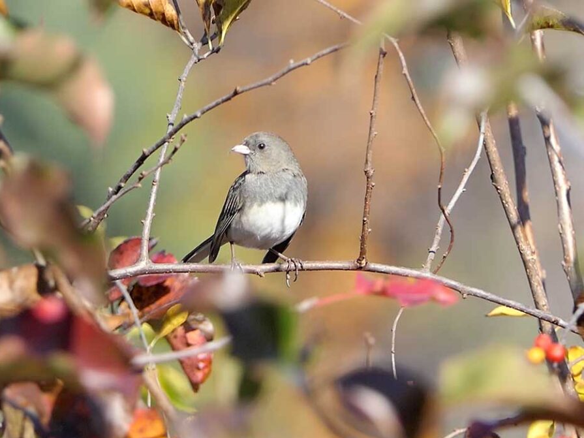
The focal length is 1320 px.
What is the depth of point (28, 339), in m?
0.85
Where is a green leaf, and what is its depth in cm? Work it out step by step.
Location: (496, 378)
Opposite edges: (440, 374), (553, 386)
Size in the image = √((553 - 440)² + (386 - 374)²) = 114 px
True size ≈ 7.1 cm
Distance from the camera = focal length × true size / size in the image = 1320 × 7.1 / 114 = 82.2 cm
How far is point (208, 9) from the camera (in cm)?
118.2
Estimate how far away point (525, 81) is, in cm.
82.9
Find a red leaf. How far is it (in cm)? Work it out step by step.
Location: (407, 290)
Opposite edges: (356, 284), (457, 296)
Size in the image = √((457 - 356)² + (296 - 284)²) = 102 px
True size ≈ 6.9 cm
Distance from the camera = focal length × true size / size in the image = 1320 × 6.9 / 102 = 89.3 cm
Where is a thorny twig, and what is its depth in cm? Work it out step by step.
Location: (335, 267)
Opposite edges: (111, 270), (565, 324)
Size in the image = √((565 - 111)² + (324 - 270)²) = 457 px
True size ≈ 42.6 cm
Distance from the camera = focal length × true size / size in the image = 1320 × 42.6 / 457 = 123.0 cm
